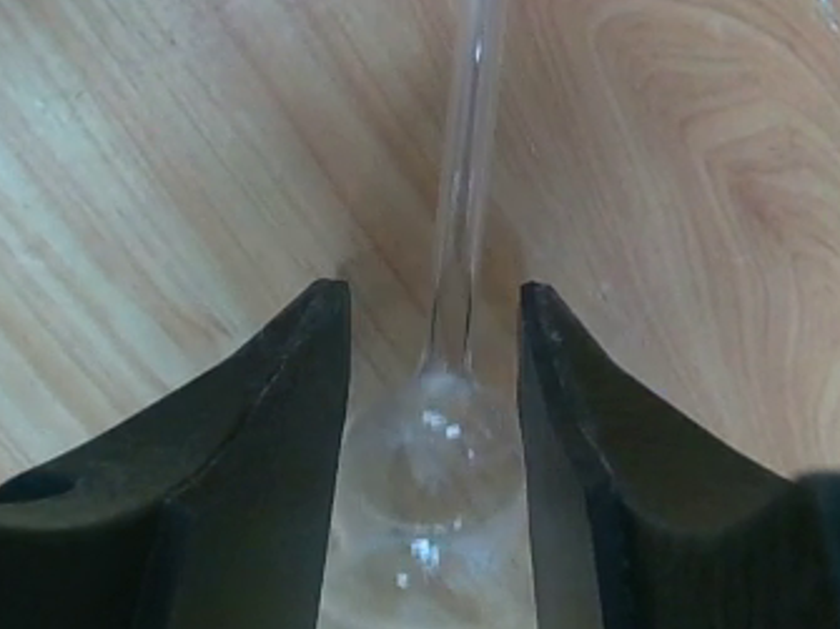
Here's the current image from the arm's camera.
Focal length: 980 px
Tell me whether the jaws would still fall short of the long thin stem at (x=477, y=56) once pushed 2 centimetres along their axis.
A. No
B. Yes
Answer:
B.
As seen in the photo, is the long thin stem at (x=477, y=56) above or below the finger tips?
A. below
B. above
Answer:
B.
